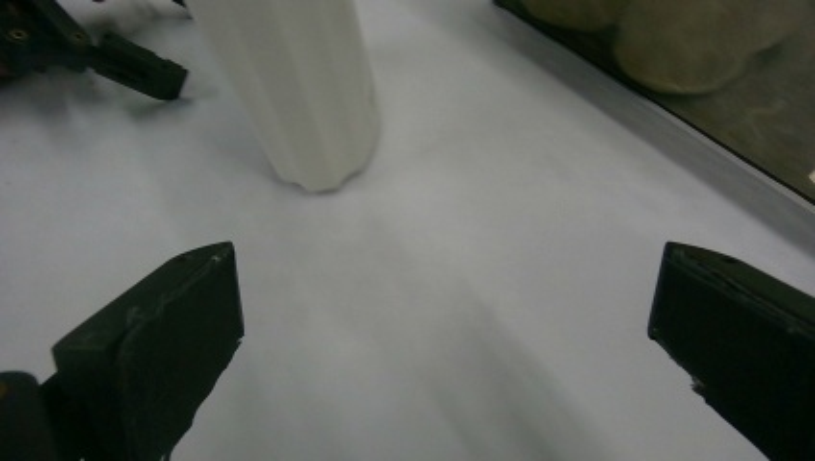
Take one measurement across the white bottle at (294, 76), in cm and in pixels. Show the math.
True span ≈ 5.2 cm
Edges: (242, 104), (362, 40)
Apparent span = √((362 - 242)² + (104 - 40)²) = 136 px
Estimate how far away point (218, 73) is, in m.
0.25
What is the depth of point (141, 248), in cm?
18.8
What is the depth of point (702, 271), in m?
0.07
